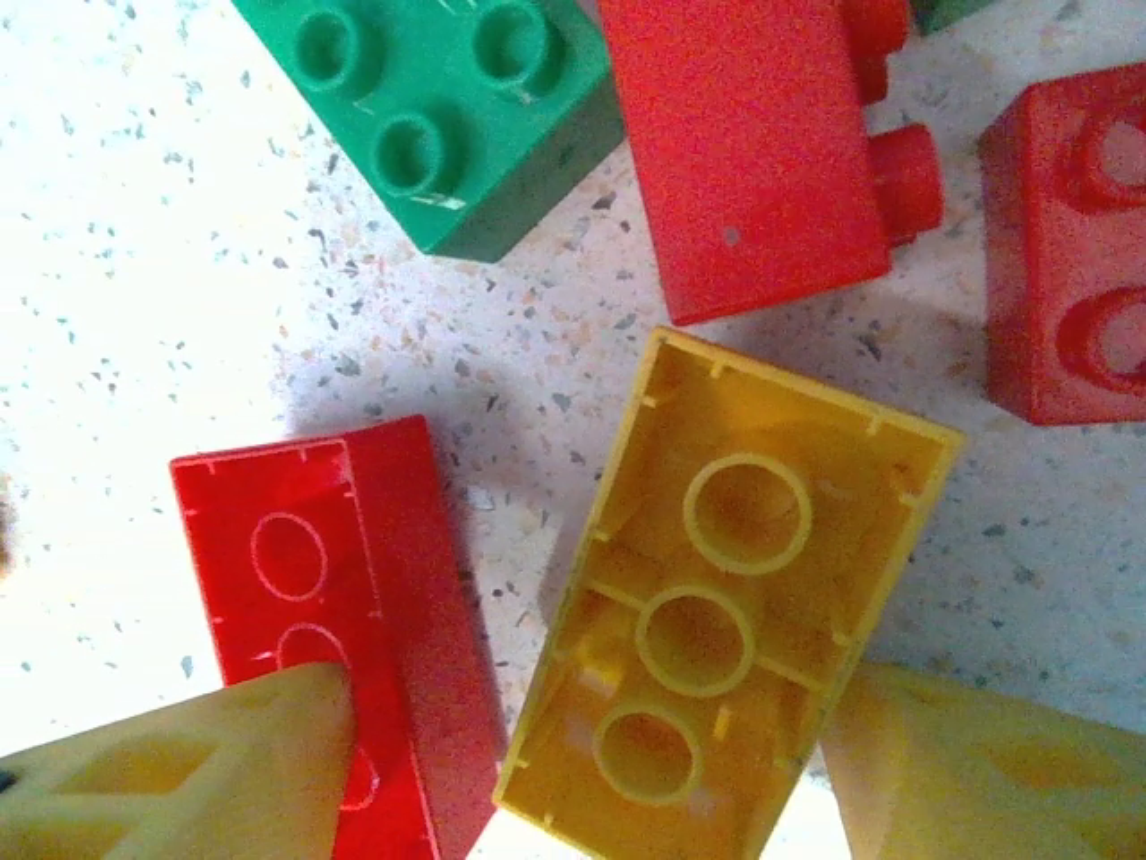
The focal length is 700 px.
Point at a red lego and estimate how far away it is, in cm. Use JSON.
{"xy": [319, 536], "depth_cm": 9.3}
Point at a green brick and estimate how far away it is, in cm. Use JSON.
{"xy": [471, 108], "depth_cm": 7.8}
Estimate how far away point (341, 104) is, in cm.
8.4
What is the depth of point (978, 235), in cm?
8.1
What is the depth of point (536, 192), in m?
0.089
